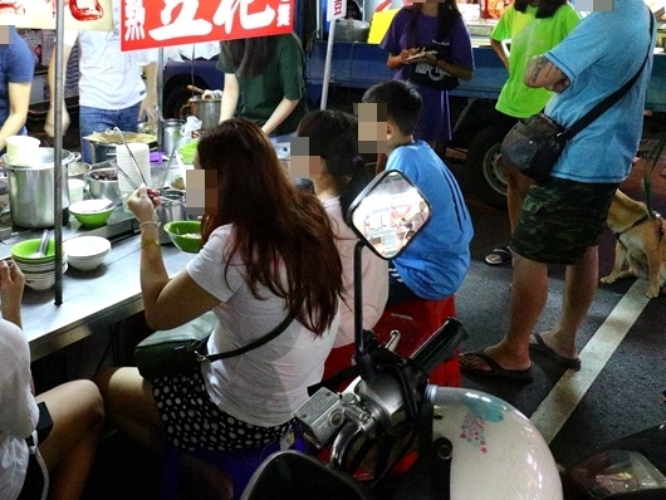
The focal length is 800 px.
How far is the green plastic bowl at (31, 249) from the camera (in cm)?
355.5
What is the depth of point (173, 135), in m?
5.102
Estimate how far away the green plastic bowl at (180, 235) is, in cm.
390.9
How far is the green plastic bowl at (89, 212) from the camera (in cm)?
401.6
